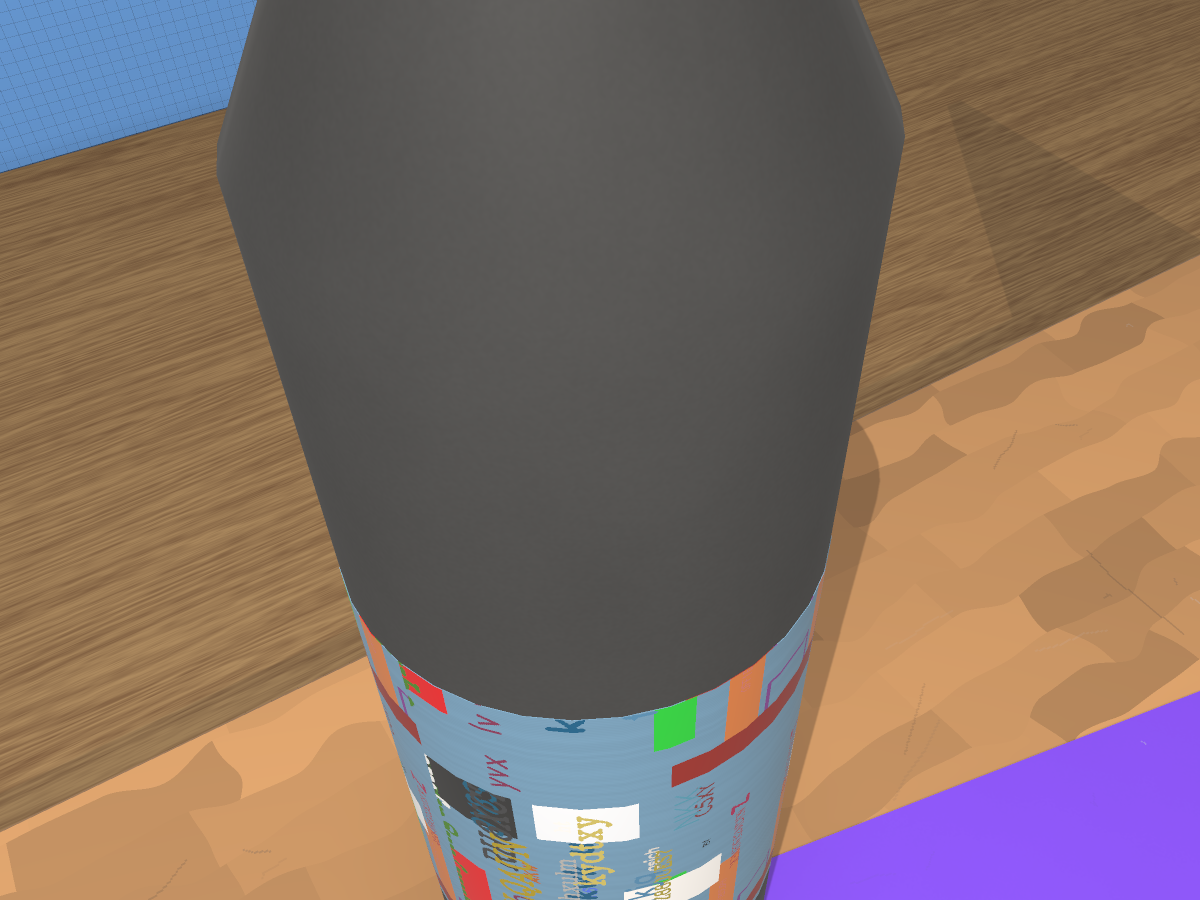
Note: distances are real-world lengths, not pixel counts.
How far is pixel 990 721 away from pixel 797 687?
0.165m

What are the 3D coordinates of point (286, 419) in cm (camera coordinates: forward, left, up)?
(149.4, 42.0, 4.1)

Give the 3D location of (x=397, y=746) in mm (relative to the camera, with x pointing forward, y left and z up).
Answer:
(219, 40, -58)

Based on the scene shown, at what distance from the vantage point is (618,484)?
13.3cm

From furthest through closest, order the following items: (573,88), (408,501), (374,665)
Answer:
(374,665), (408,501), (573,88)

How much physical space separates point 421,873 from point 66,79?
6.448 feet

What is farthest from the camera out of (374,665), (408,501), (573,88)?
(374,665)

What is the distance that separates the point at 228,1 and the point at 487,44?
6.926 feet

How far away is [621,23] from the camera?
0.350 feet

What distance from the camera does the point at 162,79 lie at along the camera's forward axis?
1994 mm

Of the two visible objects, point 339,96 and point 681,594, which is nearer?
point 339,96

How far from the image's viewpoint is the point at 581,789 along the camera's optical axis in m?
0.186

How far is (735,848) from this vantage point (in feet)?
0.739

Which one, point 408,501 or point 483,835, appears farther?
point 483,835

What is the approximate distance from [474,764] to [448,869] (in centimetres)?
6.5

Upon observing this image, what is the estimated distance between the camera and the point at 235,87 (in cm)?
13.5

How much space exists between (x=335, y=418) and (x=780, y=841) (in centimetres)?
22.8

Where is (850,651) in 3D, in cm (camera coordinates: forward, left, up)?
(36.1, -8.1, -6.5)

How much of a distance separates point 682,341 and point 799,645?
0.288 feet

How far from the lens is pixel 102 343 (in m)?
1.617

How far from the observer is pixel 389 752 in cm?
34.1

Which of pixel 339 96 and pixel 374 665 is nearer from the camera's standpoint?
pixel 339 96

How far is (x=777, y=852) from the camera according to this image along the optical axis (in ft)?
1.034
